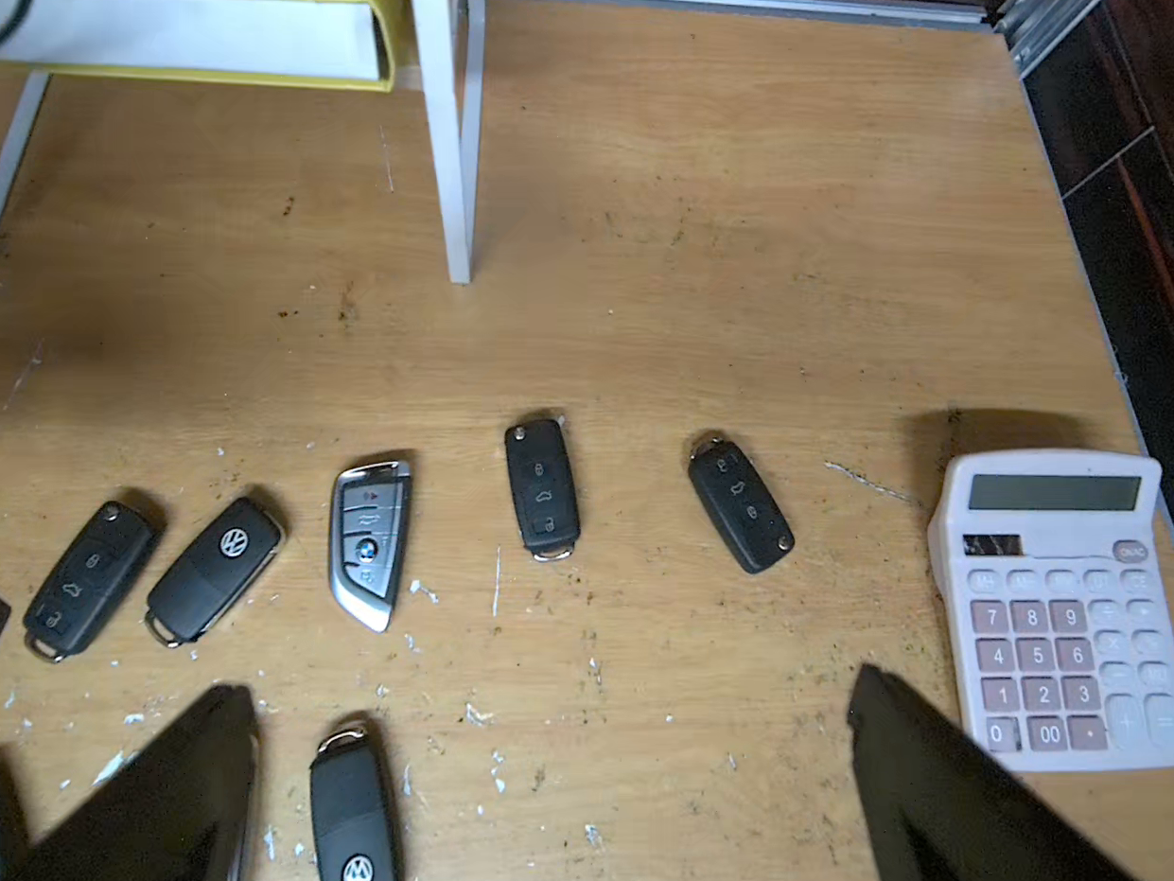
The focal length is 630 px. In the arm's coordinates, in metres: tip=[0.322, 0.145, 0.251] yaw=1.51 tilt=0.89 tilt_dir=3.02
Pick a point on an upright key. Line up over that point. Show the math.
Upright key: at (542, 490)
Where the gripper would land: (503, 673)
Offset right in the picture ~ 0.018 m
Offset up in the picture ~ 0.082 m
Picture right, in the arm's axes = (cos(yaw), sin(yaw)) = (cos(1.51), sin(1.51)) = (0.061, 0.998)
Picture up, in the arm's axes = (-sin(yaw), cos(yaw)) = (-0.998, 0.061)
Move = offset right * picture right + offset up * picture up = 0.018 * (0.061, 0.998) + 0.082 * (-0.998, 0.061) = (-0.081, 0.023) m
New position = tip + move = (0.322, 0.145) + (-0.081, 0.023) = (0.241, 0.168) m
Distance to move = sqrt((-0.081)**2 + 0.023**2) = 0.084 m
Lined up to begin with (within 0.02 m)? 0.084 >= 0.02, so no
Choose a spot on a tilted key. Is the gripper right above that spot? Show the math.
Tilted key: at (738, 502)
Where the gripper would land: (503, 673)
Offset right in the picture ~ 0.123 m
Offset up in the picture ~ 0.079 m
Picture right, in the arm's axes = (cos(yaw), sin(yaw)) = (cos(1.51), sin(1.51)) = (0.061, 0.998)
Picture up, in the arm's axes = (-sin(yaw), cos(yaw)) = (-0.998, 0.061)
Move = offset right * picture right + offset up * picture up = 0.123 * (0.061, 0.998) + 0.079 * (-0.998, 0.061) = (-0.071, 0.128) m
New position = tip + move = (0.322, 0.145) + (-0.071, 0.128) = (0.251, 0.273) m
Distance to move = sqrt((-0.071)**2 + 0.128**2) = 0.146 m
Lined up (within 0.02 m)? 0.146 >= 0.02, so no
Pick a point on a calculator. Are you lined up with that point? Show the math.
Calculator: at (1060, 606)
Where the gripper would land: (503, 673)
Offset right in the picture ~ 0.283 m
Offset up in the picture ~ 0.031 m
Picture right, in the arm's axes = (cos(yaw), sin(yaw)) = (cos(1.51), sin(1.51)) = (0.061, 0.998)
Picture up, in the arm's axes = (-sin(yaw), cos(yaw)) = (-0.998, 0.061)
Move = offset right * picture right + offset up * picture up = 0.283 * (0.061, 0.998) + 0.031 * (-0.998, 0.061) = (-0.014, 0.284) m
New position = tip + move = (0.322, 0.145) + (-0.014, 0.284) = (0.308, 0.429) m
Distance to move = sqrt((-0.014)**2 + 0.284**2) = 0.284 m
Lined up (within 0.02 m)? 0.284 >= 0.02, so no
